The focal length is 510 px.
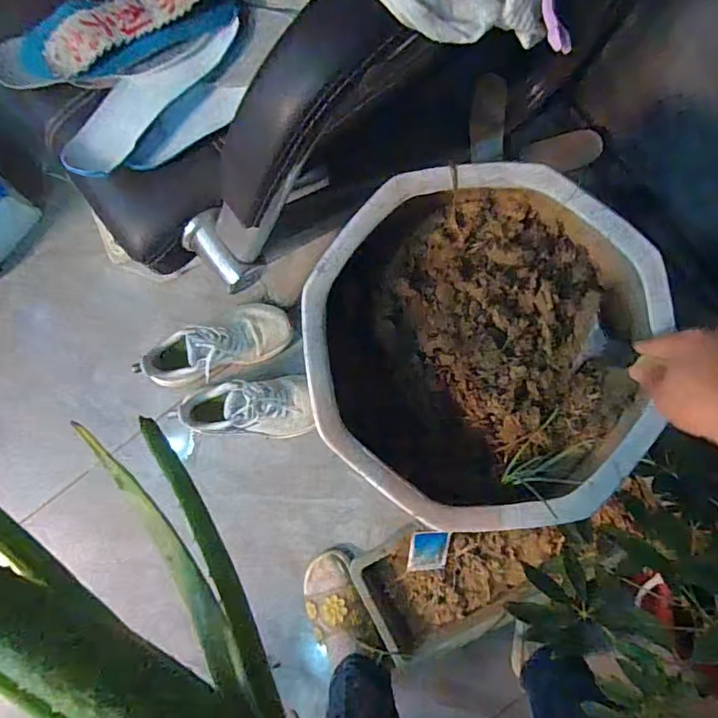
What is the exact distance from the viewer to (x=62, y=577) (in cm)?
24.1

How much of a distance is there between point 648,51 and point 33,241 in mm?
1143

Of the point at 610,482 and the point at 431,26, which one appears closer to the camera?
the point at 431,26

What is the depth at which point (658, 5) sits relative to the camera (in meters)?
0.710

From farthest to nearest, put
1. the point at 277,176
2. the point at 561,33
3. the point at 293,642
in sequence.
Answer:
the point at 293,642
the point at 277,176
the point at 561,33

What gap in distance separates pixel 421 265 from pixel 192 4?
36.3 centimetres

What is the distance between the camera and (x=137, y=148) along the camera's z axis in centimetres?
53.9

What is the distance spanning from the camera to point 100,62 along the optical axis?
53.4 cm

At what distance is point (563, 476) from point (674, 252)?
0.668 m

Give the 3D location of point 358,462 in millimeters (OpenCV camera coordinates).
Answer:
(0, 104, 510)

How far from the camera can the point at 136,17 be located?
21.22 inches

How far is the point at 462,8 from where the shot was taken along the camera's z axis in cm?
36.0

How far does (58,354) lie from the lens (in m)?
1.011

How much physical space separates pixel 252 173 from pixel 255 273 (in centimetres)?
17.5

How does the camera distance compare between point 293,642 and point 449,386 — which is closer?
point 449,386

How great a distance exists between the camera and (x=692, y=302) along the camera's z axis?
3.301 feet

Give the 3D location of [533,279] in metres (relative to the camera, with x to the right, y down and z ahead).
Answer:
(0.194, -0.089, 0.565)

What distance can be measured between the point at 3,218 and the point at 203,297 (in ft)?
1.266

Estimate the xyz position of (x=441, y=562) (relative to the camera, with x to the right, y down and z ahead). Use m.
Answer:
(0.132, 0.324, 0.811)

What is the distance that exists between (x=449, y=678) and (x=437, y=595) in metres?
0.291

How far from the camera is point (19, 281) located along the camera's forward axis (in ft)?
3.372

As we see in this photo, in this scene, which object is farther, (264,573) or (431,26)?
(264,573)

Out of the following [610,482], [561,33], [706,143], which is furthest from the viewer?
[706,143]
